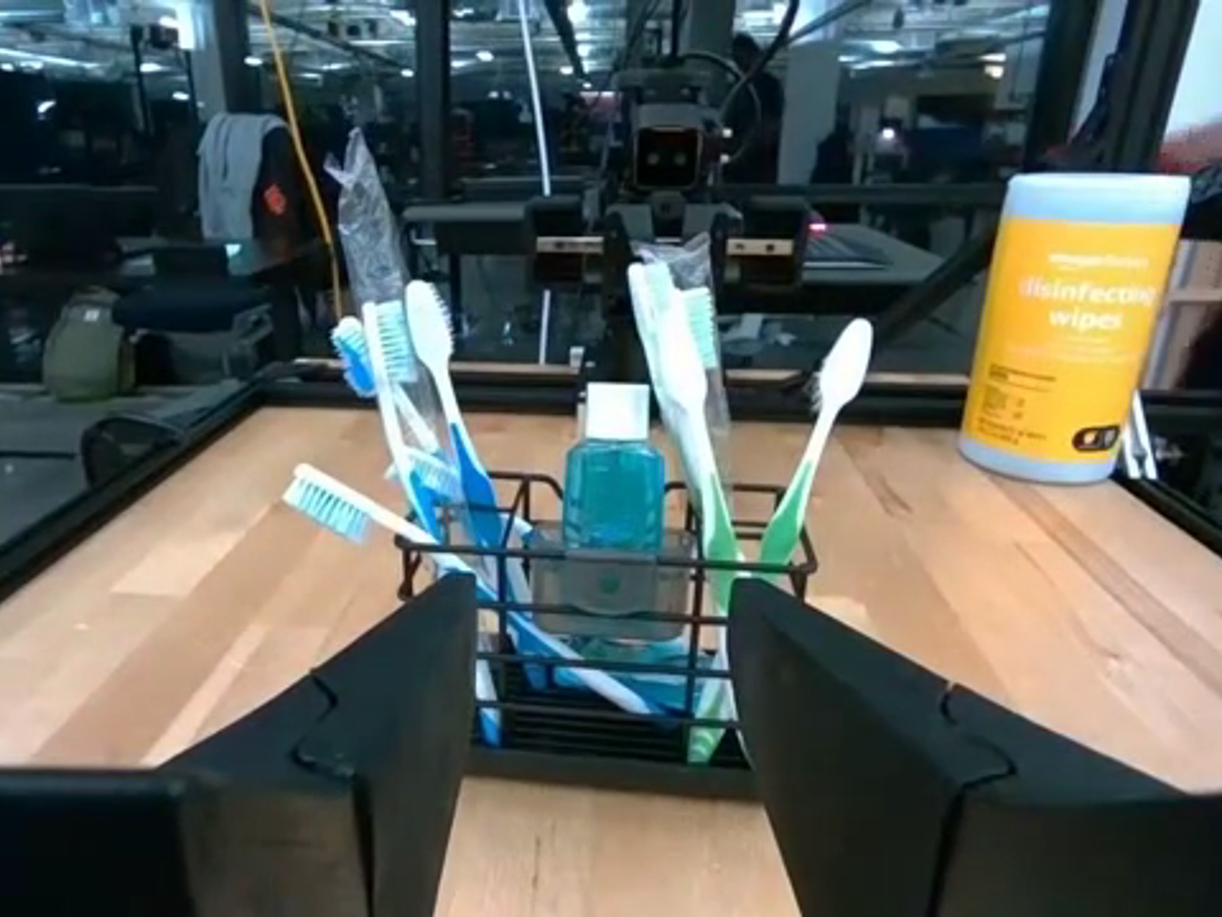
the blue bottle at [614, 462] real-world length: 8.1 cm
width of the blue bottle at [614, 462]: 3.5 cm
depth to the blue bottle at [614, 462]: 29.5 cm
